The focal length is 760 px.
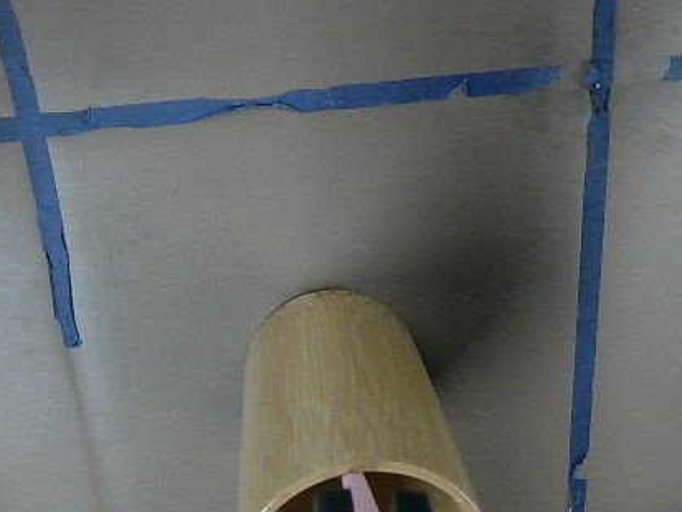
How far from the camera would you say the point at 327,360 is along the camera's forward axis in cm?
28.8

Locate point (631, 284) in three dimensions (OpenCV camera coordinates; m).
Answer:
(0.134, 0.013, 0.356)

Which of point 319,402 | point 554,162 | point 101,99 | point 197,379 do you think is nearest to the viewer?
point 319,402

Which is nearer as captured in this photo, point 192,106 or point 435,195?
point 192,106

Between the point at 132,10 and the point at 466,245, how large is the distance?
0.171 meters

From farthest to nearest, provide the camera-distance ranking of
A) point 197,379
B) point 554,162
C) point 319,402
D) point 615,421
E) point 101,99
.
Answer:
point 615,421 → point 197,379 → point 554,162 → point 101,99 → point 319,402

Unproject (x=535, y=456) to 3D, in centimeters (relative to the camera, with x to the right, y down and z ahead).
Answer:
(9.8, 10.1, 38.7)

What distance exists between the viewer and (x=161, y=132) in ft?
1.031

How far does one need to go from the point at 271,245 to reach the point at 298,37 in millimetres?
89

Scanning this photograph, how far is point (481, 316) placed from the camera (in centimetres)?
35.6

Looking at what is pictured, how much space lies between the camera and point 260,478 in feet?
0.813

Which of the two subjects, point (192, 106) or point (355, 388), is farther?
point (192, 106)

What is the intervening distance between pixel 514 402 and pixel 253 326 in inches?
5.25

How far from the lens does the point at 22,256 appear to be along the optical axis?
329 millimetres

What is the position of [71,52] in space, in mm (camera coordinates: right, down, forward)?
(-107, -81, 300)

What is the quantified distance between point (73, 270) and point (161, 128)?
0.248 ft

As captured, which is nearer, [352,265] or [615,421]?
[352,265]

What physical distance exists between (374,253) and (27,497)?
21.1cm

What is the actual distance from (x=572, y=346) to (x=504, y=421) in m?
0.050

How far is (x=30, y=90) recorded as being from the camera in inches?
11.97

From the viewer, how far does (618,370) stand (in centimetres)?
37.2

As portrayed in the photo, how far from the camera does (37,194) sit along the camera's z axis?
1.048ft

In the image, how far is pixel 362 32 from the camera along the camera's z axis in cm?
30.6
